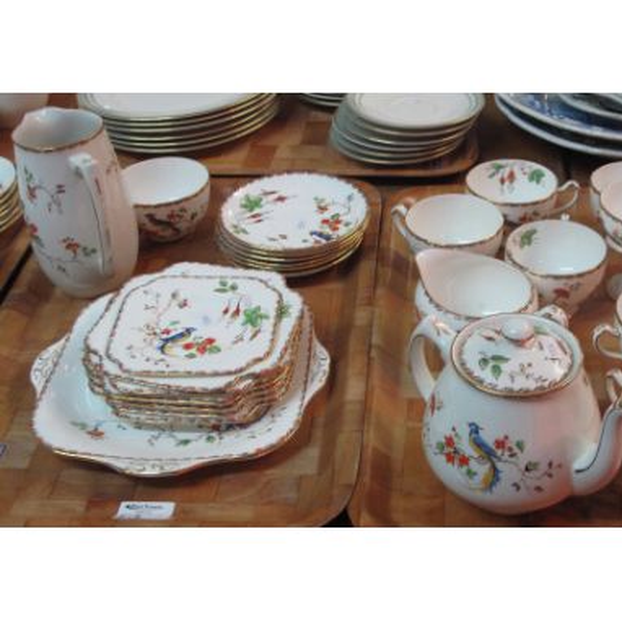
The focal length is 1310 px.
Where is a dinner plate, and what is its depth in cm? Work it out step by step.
Location: (155, 448)
Endpoints: (35, 412), (302, 416)
Size in pixels = √((302 − 35)² + (416 − 412)²) = 267 px
Physical size ≈ 22.6 cm
Depth = focal length × physical size / size in pixels = 1310 × 22.6 / 267 = 110.9 cm
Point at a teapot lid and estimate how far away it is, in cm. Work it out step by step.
Location: (513, 355)
Endpoints: (453, 350), (577, 360)
Size in pixels = √((577 − 453)² + (360 − 350)²) = 124 px
Physical size ≈ 9.4 cm
Depth = focal length × physical size / size in pixels = 1310 × 9.4 / 124 = 99.3 cm
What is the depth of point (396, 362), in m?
1.21
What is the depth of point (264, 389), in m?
1.11
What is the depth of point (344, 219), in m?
1.35
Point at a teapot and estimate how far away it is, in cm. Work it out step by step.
Location: (515, 412)
Endpoints: (417, 326), (601, 487)
Size in pixels = √((601 − 417)² + (487 − 326)²) = 244 px
Physical size ≈ 18.6 cm
Depth = focal length × physical size / size in pixels = 1310 × 18.6 / 244 = 99.9 cm
